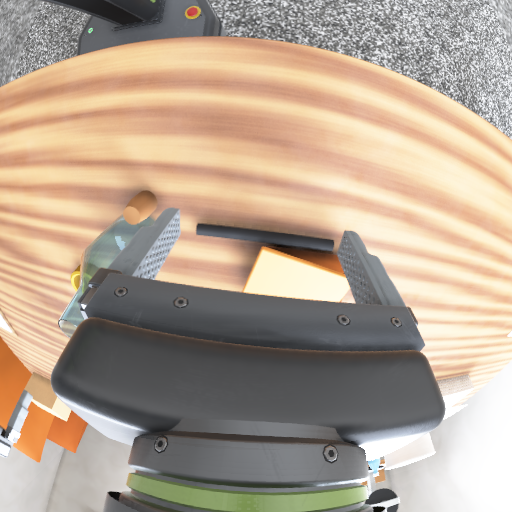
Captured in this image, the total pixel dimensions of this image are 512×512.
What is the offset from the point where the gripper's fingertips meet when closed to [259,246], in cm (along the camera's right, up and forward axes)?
(0.1, -0.4, 17.3)

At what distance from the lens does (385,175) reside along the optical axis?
0.269 m

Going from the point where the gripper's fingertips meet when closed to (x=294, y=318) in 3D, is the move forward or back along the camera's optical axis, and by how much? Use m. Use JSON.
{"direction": "back", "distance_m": 0.092}

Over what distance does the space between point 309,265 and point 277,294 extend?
0.192 feet

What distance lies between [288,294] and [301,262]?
0.051m

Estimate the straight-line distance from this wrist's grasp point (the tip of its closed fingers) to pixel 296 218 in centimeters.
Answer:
15.8

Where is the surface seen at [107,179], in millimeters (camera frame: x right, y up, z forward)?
(-203, 105, 284)

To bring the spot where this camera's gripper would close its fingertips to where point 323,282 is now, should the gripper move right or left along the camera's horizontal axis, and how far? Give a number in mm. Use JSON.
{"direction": "right", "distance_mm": 80}

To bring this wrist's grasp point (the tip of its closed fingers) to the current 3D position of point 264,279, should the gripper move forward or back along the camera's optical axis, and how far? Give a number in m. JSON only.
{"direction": "forward", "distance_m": 0.136}

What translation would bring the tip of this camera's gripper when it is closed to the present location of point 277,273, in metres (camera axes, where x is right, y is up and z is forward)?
(0.022, -0.037, 0.130)

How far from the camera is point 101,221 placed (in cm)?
32.1

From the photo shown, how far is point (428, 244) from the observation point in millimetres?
319

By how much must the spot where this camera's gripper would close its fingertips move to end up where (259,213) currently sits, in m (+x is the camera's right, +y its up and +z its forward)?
(0.001, 0.037, 0.145)

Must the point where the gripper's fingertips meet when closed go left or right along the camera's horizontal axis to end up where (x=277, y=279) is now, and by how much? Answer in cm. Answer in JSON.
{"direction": "right", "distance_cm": 2.2}

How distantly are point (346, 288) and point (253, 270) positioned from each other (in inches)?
4.84

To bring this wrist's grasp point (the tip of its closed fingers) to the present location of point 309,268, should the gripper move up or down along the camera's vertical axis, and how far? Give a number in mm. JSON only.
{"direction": "down", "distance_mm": 31}

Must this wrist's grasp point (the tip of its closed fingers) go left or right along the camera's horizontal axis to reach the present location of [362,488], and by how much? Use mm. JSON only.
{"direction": "right", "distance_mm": 19}

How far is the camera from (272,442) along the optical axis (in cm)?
3.4

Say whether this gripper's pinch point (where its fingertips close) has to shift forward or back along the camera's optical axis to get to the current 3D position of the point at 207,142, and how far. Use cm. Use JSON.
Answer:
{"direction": "forward", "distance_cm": 9.7}

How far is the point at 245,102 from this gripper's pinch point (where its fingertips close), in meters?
0.167
